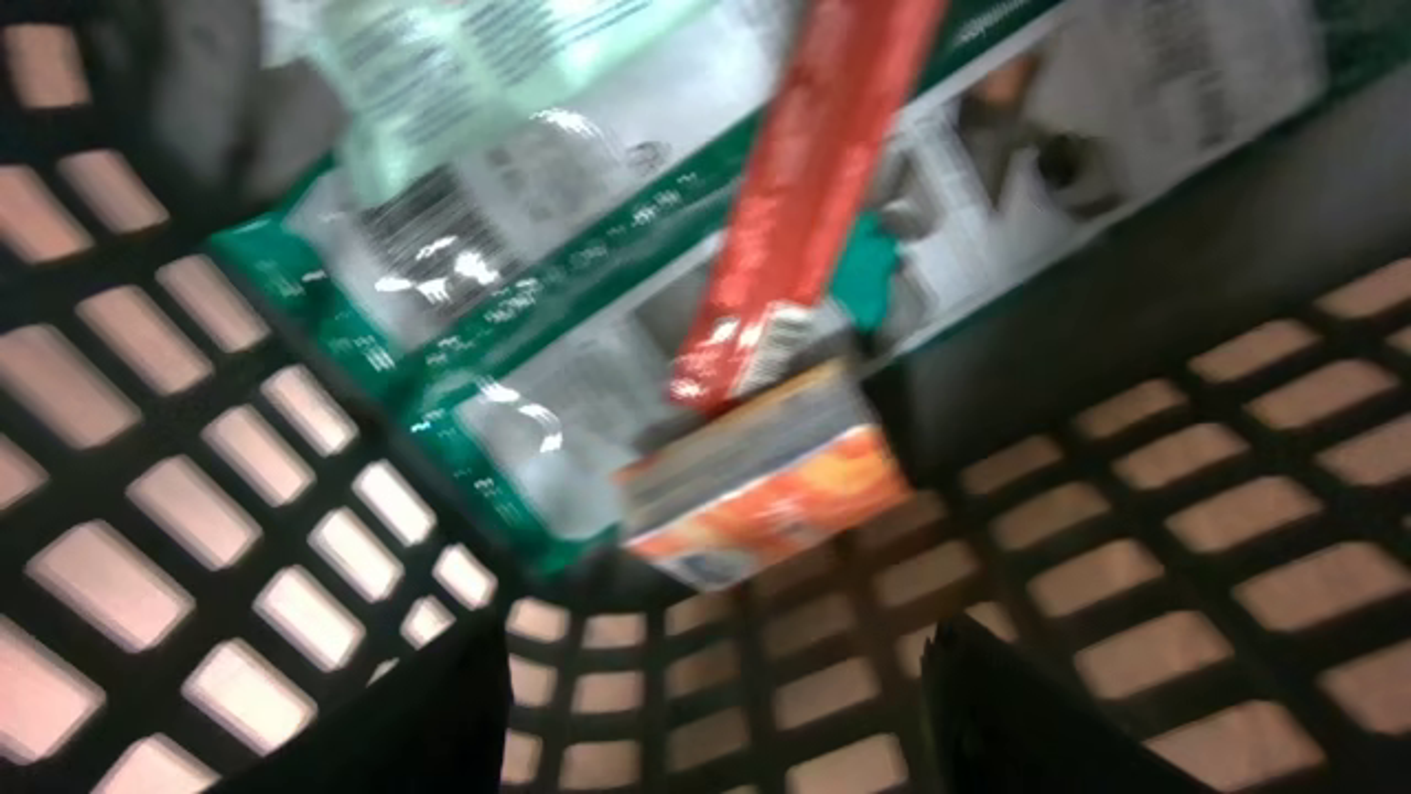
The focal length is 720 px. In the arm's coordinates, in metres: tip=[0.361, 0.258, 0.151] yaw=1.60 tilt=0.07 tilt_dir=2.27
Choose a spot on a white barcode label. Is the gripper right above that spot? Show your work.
White barcode label: at (785, 334)
Spot straight below the gripper: (685, 350)
Gap right in the image ≈ 0.028 m
Gap up in the image ≈ 0.006 m
Image right, in the arm's axes = (cos(yaw), sin(yaw)) = (cos(1.60), sin(1.60)) = (-0.029, 1.000)
Image up, in the arm's axes = (-sin(yaw), cos(yaw)) = (-1.000, -0.029)
Move = gap right × image right + gap up × image up = 0.028 × (-0.029, 1.000) + 0.006 × (-1.000, -0.029) = (-0.007, 0.028) m
New position = tip + move = (0.361, 0.258) + (-0.007, 0.028) = (0.354, 0.286) m
Length of the move = √((-0.007)² + 0.028²) = 0.029 m
Lined up (within 0.02 m)? 0.029 ≥ 0.02, so no
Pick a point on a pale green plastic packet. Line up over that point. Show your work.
Pale green plastic packet: at (448, 69)
Spot straight below the gripper: (685, 350)
Gap right in the image ≈ -0.053 m
Gap up in the image ≈ 0.073 m
Image right, in the arm's axes = (cos(yaw), sin(yaw)) = (cos(1.60), sin(1.60)) = (-0.029, 1.000)
Image up, in the arm's axes = (-sin(yaw), cos(yaw)) = (-1.000, -0.029)
Move = gap right × image right + gap up × image up = -0.053 × (-0.029, 1.000) + 0.073 × (-1.000, -0.029) = (-0.071, -0.055) m
New position = tip + move = (0.361, 0.258) + (-0.071, -0.055) = (0.290, 0.203) m
Length of the move = √((-0.071)² + (-0.055)²) = 0.090 m
Lined up to begin with (within 0.02 m)? 0.090 ≥ 0.02, so no
